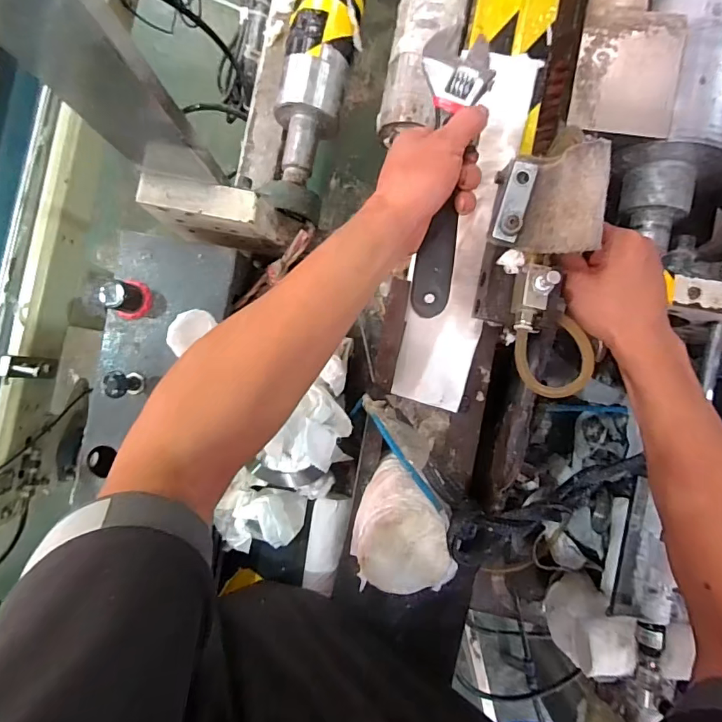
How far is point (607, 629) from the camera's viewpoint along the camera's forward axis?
1.543 feet

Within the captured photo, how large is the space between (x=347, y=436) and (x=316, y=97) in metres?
0.355

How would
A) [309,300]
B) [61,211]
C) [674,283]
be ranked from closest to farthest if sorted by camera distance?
[309,300] → [674,283] → [61,211]

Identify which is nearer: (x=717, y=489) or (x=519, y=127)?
(x=717, y=489)

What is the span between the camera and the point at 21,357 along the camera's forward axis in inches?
23.47

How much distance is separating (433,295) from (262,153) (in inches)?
12.47

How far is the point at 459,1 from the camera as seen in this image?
0.461 m

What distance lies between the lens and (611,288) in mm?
357

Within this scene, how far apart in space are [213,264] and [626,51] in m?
0.455

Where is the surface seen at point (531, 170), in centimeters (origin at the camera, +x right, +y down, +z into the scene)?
(14.2, -15.8, 37.7)

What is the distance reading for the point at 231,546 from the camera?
478 millimetres

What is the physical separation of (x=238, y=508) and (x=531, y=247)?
0.375 metres

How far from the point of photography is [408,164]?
32.8cm

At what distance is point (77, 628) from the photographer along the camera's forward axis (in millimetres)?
178

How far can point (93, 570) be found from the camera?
0.648ft

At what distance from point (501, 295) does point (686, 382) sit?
153mm

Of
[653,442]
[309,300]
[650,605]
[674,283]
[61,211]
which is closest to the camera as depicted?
[309,300]

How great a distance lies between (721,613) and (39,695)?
39.2cm

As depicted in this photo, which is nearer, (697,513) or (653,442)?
(697,513)

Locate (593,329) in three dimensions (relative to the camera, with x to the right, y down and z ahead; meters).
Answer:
(0.191, -0.026, 0.371)

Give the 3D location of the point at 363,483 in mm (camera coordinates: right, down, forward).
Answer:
(2, 119, 440)

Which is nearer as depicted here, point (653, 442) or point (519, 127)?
point (653, 442)

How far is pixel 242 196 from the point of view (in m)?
0.421
